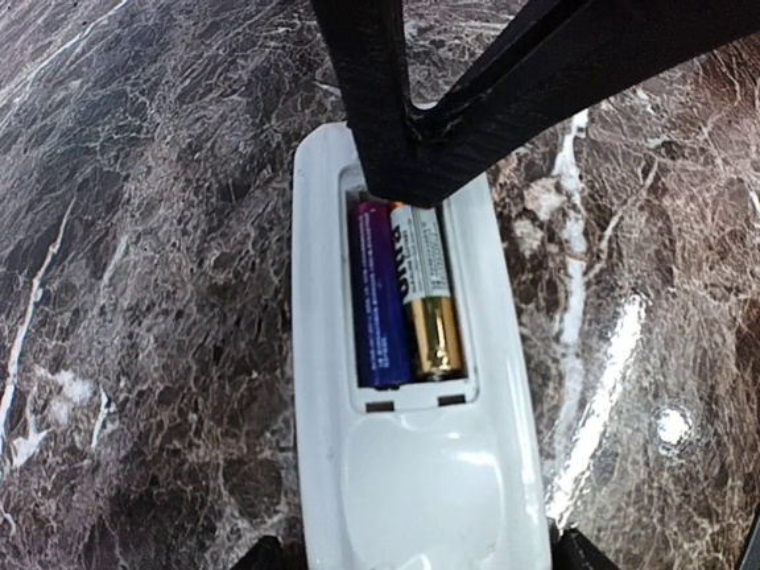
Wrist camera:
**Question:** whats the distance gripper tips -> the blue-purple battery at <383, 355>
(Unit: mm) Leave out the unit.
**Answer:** 47

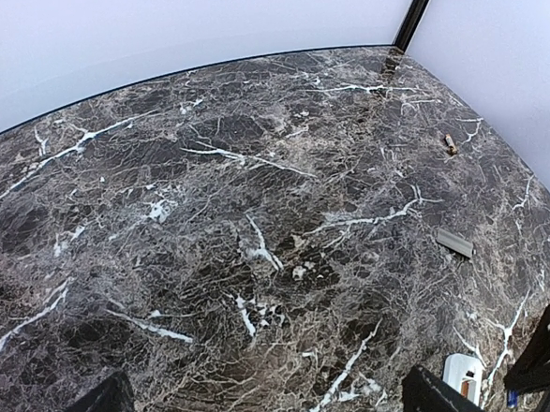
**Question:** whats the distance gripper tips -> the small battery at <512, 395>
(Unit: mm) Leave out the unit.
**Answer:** 248

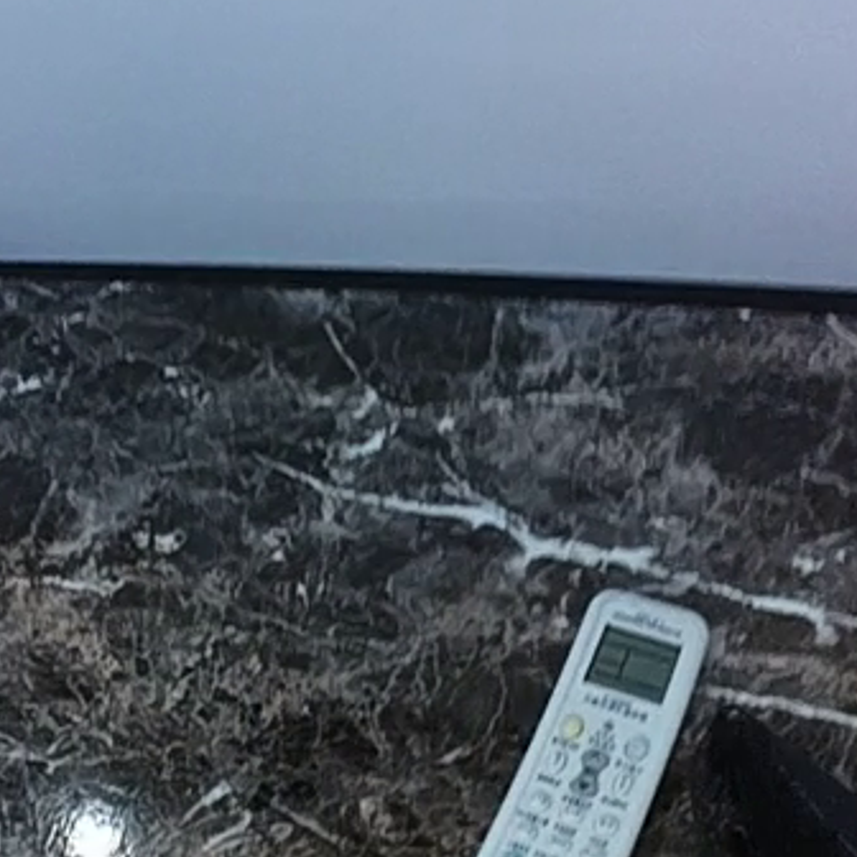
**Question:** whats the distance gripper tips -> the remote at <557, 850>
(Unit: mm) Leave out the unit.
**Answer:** 216

